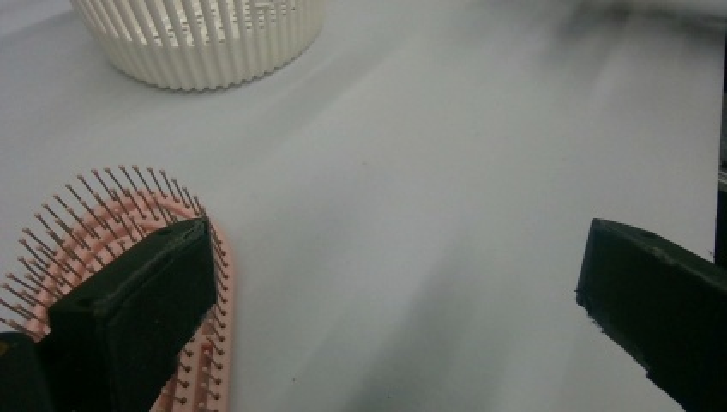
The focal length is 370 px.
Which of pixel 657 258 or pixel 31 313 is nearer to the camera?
pixel 657 258

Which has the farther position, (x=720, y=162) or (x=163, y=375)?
(x=720, y=162)

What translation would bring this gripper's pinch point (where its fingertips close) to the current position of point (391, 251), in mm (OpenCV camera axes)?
(3, 13, 59)

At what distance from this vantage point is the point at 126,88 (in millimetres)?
219

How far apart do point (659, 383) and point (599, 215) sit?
0.145 meters

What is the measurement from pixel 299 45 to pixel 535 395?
0.227 metres

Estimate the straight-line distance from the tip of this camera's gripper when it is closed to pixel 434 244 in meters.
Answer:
0.068

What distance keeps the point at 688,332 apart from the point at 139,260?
0.323 feet

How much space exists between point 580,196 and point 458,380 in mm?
124

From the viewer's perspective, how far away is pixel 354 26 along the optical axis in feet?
0.925

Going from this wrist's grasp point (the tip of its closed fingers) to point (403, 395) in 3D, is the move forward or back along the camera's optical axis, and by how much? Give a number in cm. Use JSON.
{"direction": "forward", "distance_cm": 2.4}

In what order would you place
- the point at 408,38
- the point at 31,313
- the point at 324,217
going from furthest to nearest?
the point at 408,38 → the point at 324,217 → the point at 31,313

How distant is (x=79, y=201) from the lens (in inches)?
6.58

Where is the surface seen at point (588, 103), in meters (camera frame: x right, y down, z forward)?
(0.152, -0.069, 0.250)

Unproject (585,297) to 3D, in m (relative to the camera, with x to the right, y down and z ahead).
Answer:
(0.052, 0.021, 0.086)

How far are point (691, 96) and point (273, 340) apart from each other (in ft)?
1.057

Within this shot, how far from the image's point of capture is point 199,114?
211 millimetres

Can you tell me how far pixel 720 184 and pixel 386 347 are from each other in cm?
22.1

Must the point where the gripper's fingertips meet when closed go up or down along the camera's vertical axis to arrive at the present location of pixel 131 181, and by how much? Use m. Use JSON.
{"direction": "up", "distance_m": 0.019}

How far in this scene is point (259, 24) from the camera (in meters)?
0.201

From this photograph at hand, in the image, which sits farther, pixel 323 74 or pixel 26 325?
pixel 323 74

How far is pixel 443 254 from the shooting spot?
0.173m

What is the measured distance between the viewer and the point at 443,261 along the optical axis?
0.171 meters

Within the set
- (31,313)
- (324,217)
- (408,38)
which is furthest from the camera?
(408,38)

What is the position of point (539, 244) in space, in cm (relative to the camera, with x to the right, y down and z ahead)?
(8.6, 1.9, 18.1)

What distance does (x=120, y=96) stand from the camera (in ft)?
0.702

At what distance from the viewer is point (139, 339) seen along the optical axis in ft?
0.199
